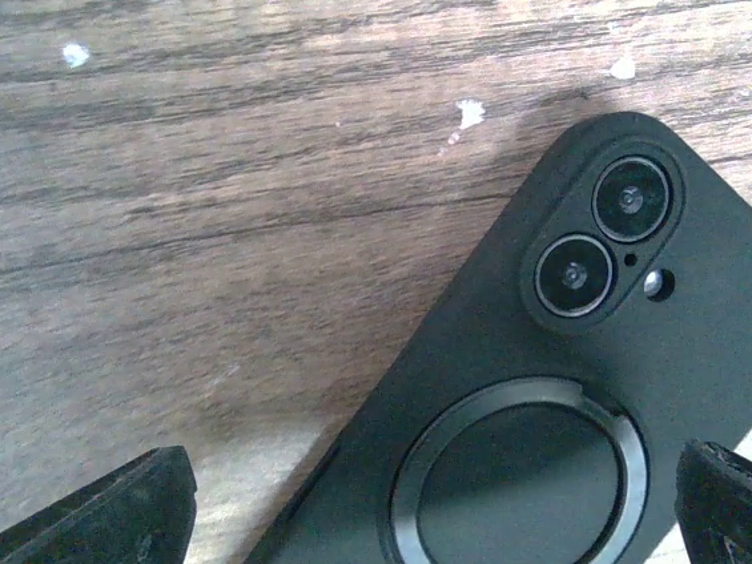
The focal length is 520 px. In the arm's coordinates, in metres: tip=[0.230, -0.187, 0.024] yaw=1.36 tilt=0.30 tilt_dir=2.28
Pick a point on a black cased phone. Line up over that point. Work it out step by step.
Black cased phone: at (572, 402)
Where the gripper would land: (427, 457)
Gap right in the picture ≈ 0.030 m
Gap up in the picture ≈ 0.009 m
Picture right, in the arm's axes = (cos(yaw), sin(yaw)) = (cos(1.36), sin(1.36)) = (0.209, 0.978)
Picture up, in the arm's axes = (-sin(yaw), cos(yaw)) = (-0.978, 0.209)
Move = gap right * picture right + gap up * picture up = 0.030 * (0.209, 0.978) + 0.009 * (-0.978, 0.209) = (-0.003, 0.031) m
Goal = tip + move = (0.230, -0.187) + (-0.003, 0.031) = (0.227, -0.156) m
Distance to move = sqrt((-0.003)^2 + 0.031^2) = 0.031 m
Lined up before the move (within 0.02 m)? 0.031 >= 0.02, so no
